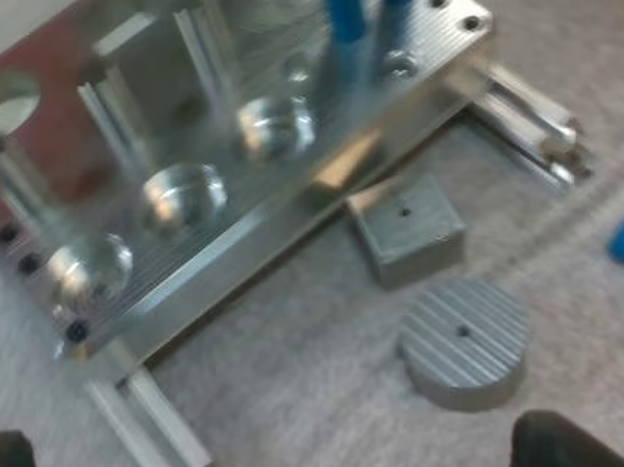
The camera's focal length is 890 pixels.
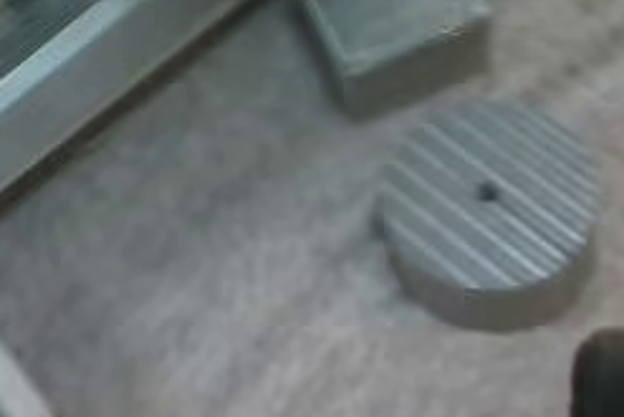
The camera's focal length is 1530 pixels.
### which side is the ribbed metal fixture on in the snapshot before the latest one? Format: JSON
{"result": "right"}

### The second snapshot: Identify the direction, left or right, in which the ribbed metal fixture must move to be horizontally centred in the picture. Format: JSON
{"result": "left"}

